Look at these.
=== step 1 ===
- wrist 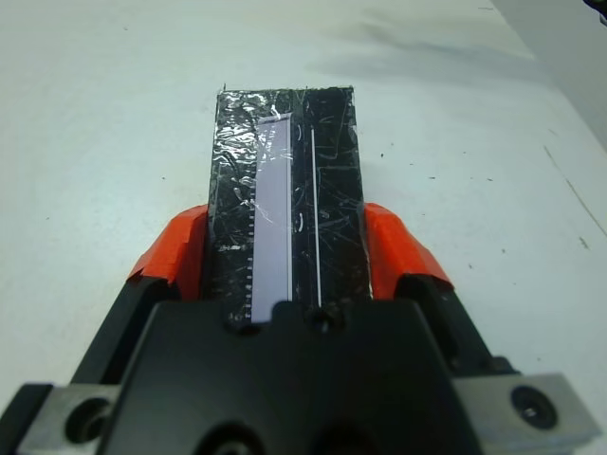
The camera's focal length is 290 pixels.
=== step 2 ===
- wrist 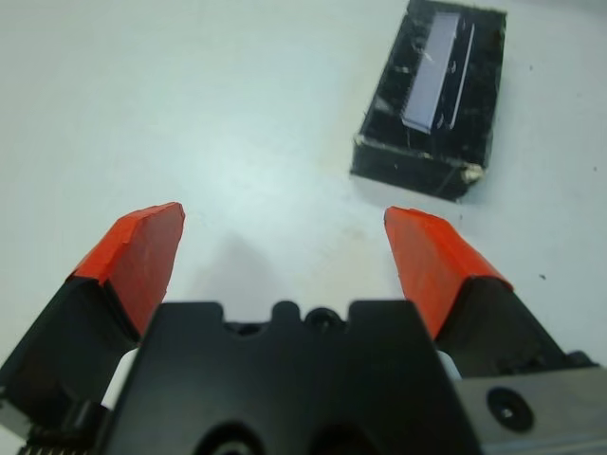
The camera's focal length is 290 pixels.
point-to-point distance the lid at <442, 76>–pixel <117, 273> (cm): 18.2
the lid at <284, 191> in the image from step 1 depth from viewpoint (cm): 11.6
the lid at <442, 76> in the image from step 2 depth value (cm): 15.5
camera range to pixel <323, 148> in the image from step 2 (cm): 18.3
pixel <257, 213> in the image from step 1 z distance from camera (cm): 11.3
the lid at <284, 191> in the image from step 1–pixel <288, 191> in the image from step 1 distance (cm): 0.2
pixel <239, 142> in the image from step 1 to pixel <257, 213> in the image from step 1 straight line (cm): 3.6
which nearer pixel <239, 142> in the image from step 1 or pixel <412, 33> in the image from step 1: pixel <239, 142> in the image from step 1
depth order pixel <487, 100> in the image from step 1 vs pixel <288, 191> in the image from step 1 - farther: pixel <487, 100> in the image from step 1
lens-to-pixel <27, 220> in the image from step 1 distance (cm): 15.2
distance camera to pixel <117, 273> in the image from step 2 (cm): 7.8
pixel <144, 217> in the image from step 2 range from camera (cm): 9.5
